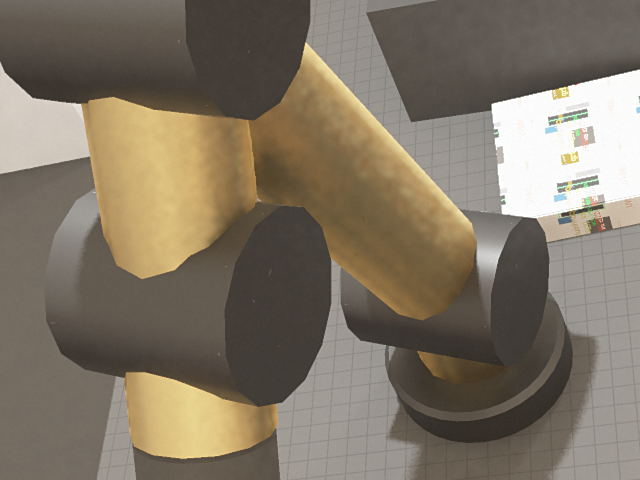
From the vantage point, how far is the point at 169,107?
0.568 meters

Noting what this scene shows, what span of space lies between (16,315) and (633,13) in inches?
53.69

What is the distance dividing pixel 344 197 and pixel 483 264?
0.506 ft

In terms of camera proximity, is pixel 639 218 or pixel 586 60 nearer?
pixel 639 218

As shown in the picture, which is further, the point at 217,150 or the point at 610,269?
the point at 610,269

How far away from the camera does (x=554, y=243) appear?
39.41 inches

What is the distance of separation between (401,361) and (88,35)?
441mm

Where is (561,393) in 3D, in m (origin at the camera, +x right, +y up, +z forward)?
(0.157, -0.100, 0.916)

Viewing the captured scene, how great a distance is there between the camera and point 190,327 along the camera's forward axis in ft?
2.007

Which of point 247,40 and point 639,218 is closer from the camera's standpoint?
point 247,40

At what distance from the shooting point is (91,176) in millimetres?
2300

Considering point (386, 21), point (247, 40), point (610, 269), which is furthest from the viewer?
point (386, 21)

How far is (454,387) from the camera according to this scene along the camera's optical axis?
35.79 inches

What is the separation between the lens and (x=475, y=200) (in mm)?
1051

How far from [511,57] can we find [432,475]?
13.03 inches

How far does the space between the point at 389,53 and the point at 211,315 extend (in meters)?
0.506

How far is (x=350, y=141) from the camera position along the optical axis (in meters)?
0.679

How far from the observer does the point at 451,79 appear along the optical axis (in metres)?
1.083

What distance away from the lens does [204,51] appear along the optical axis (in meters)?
0.540

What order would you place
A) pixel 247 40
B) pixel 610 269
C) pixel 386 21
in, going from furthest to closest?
pixel 386 21 > pixel 610 269 > pixel 247 40

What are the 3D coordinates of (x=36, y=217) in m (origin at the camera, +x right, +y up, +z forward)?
(-0.459, 0.036, 2.281)

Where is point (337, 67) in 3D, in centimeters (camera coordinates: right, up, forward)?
(1.5, 14.7, 119.7)

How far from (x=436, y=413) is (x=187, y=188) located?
358 millimetres
